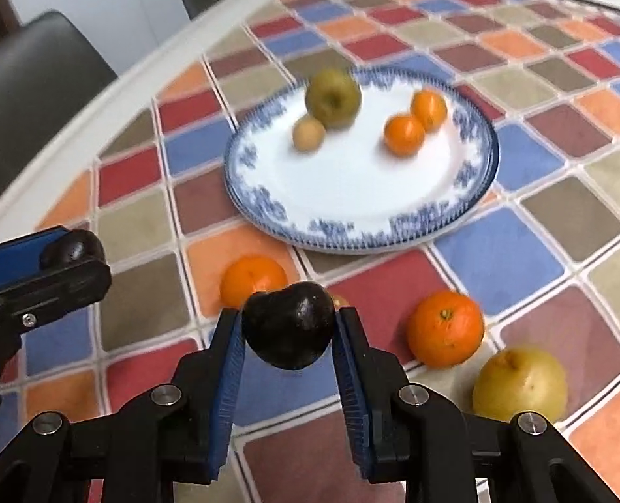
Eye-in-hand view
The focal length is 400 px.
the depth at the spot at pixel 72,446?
6.2 cm
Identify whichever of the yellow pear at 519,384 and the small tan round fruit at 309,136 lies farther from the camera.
the small tan round fruit
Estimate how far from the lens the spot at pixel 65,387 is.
22.8 cm
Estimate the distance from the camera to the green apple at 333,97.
30.7 cm
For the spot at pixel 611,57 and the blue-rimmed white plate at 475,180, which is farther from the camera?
the spot at pixel 611,57
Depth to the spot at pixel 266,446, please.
19.5 cm
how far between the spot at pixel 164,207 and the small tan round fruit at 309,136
13.2 cm
